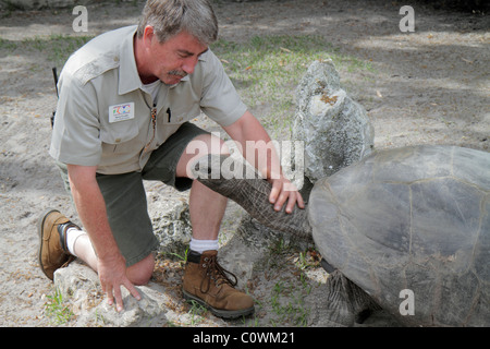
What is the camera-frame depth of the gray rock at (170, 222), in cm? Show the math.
Edges: (165, 196), (171, 254)
Physical size across the line of sight ≈ 36.5 cm
Size in pixels = √((171 - 165)² + (254 - 196)²) = 58 px
Focal length ≈ 500 px
Depth = focal length × physical size / size in pixels = 500 × 36.5 / 58 = 314.7 cm
